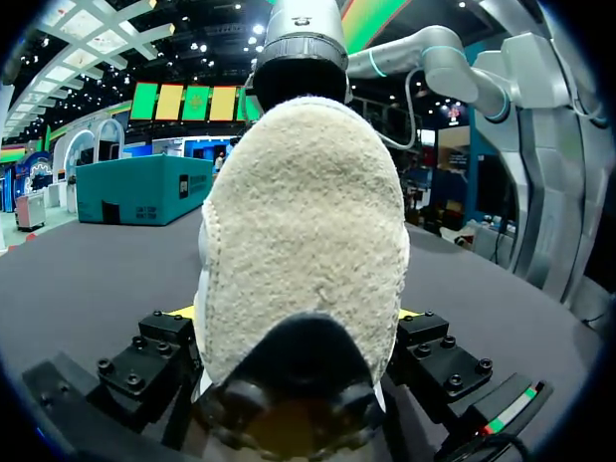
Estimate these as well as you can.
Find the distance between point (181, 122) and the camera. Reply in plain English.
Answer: 3960 mm.
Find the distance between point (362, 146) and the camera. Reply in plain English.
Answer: 64 mm.
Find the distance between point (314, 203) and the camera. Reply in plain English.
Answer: 62 mm.
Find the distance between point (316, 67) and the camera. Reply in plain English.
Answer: 109 mm.
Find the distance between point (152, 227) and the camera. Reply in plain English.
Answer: 330 mm.
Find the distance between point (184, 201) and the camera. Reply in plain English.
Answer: 437 mm.
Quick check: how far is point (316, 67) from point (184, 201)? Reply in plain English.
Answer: Estimated: 447 mm.
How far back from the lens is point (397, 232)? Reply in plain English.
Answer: 65 mm from the camera.
